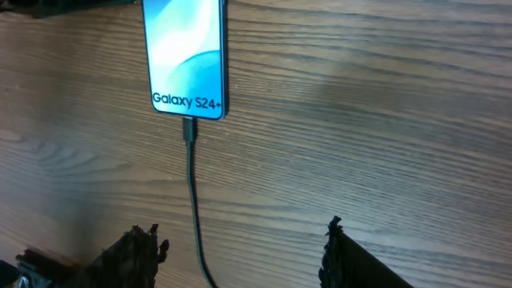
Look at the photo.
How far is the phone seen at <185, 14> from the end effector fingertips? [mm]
199mm
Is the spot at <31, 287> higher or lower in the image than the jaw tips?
lower
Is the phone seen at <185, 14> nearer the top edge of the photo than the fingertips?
yes
